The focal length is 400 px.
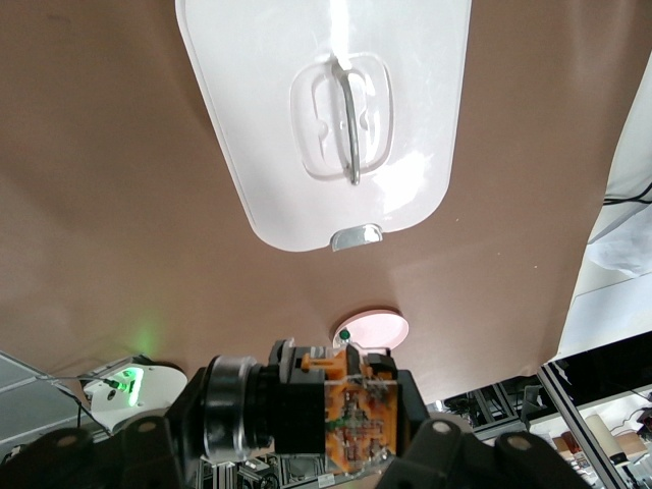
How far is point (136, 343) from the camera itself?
2.597 feet

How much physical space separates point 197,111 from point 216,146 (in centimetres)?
5.3

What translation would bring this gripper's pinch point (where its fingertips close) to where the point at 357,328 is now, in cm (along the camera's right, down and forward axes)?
(7.2, 11.6, 72.1)

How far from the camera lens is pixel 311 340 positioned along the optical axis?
0.90 meters

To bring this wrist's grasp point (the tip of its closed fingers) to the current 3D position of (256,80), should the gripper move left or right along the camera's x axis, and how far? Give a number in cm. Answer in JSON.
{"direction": "left", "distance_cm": 5.1}

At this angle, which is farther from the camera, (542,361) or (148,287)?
(542,361)

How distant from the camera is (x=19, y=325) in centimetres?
69.6

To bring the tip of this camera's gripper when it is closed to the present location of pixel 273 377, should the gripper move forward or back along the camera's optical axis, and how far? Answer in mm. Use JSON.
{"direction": "back", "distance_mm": 34}

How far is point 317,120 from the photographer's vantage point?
1.211 feet

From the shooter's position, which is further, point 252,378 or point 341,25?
point 341,25

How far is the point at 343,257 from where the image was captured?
73.1cm

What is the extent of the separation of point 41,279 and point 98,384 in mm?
313

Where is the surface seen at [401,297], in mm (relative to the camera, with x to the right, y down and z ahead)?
(157, 107, 856)

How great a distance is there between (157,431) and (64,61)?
47.5 cm

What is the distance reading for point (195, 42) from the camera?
0.30 metres

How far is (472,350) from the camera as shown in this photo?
1101 millimetres

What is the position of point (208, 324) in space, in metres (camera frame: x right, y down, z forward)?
(-0.244, 0.152, 0.794)

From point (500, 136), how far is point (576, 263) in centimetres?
46.6

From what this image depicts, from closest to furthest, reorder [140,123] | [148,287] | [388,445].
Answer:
[388,445], [140,123], [148,287]

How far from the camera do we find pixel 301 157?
39.4 cm

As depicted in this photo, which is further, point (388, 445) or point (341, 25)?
point (341, 25)

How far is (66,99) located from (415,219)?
433mm

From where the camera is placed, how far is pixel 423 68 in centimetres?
35.2

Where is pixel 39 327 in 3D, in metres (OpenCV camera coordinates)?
(-0.526, 0.143, 0.709)

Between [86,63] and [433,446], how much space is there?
0.51 m

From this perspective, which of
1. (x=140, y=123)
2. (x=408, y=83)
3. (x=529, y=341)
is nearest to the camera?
(x=408, y=83)

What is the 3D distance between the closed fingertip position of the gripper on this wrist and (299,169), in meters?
0.28
